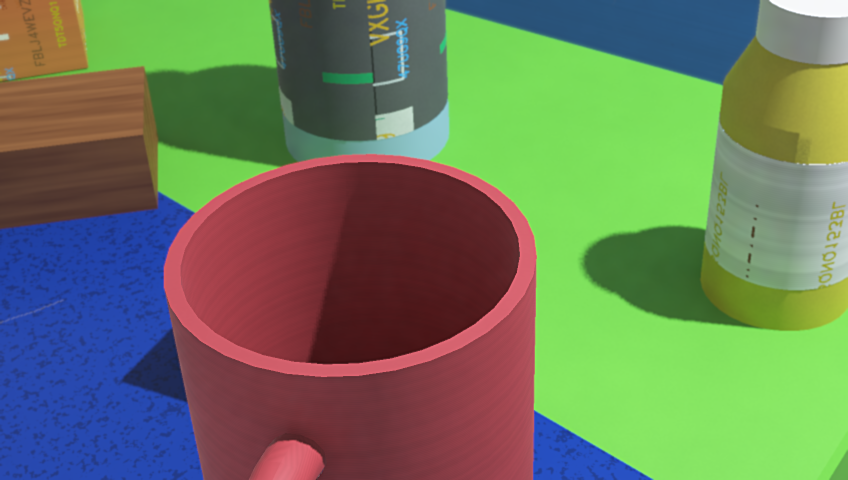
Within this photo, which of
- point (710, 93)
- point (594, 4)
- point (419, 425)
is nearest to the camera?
point (419, 425)

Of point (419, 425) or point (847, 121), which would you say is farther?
point (847, 121)

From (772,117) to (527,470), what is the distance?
0.127 m

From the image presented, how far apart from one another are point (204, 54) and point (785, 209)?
0.268 metres

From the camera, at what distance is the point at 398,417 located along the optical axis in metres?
0.204

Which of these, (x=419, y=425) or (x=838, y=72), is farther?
(x=838, y=72)

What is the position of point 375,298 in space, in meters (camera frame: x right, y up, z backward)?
(-0.011, -0.013, -0.271)

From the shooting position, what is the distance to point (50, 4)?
18.97 inches

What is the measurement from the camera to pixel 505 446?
0.742ft

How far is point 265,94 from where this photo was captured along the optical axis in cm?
47.8

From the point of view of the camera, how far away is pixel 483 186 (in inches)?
9.49

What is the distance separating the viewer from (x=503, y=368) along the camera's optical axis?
214 millimetres

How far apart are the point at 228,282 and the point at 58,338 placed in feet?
0.435

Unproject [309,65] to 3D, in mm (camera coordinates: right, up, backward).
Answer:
(-38, 57, -405)

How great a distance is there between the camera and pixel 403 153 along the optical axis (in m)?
0.424

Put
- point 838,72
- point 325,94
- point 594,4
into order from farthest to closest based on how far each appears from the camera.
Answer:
point 594,4 → point 325,94 → point 838,72

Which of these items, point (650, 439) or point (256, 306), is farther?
point (650, 439)

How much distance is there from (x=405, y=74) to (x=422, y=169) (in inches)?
6.50

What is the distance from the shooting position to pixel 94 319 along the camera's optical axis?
14.47 inches

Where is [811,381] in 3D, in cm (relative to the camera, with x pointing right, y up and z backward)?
(10.5, -3.8, -33.4)

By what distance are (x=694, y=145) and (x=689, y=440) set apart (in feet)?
0.483

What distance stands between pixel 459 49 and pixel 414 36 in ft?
0.335

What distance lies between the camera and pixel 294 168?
0.249 metres
